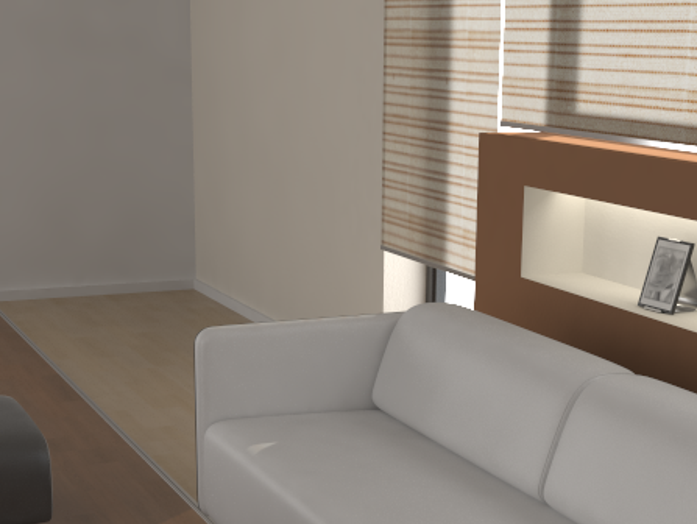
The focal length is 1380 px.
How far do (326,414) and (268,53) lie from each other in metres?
3.23

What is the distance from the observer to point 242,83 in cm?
757

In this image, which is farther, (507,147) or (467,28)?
(467,28)

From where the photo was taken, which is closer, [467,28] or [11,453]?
[11,453]

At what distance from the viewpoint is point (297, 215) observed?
6953 mm

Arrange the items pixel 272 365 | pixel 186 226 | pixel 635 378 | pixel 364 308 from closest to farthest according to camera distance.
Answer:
pixel 635 378 < pixel 272 365 < pixel 364 308 < pixel 186 226

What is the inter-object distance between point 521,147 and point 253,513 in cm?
165

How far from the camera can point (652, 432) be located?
3164 millimetres

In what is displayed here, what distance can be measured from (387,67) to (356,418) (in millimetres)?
2024

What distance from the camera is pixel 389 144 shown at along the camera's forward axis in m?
5.88

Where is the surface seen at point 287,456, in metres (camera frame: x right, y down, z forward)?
(-0.17, 0.54, 3.86)

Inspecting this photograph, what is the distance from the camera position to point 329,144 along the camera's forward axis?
257 inches

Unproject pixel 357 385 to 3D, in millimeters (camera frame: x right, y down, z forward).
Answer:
(30, 398, 4431)

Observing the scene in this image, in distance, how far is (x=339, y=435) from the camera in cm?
408

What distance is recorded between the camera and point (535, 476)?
352 centimetres

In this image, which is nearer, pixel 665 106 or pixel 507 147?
pixel 665 106

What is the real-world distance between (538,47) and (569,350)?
1378 millimetres

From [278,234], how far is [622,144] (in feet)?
9.65

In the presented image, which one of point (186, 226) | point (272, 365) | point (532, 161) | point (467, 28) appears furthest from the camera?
point (186, 226)

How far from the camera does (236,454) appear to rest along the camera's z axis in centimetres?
396

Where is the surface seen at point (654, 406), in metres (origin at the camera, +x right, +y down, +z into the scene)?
(0.72, 0.34, 3.23)

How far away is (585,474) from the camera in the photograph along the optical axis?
10.9ft

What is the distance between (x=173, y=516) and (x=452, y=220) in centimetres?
166
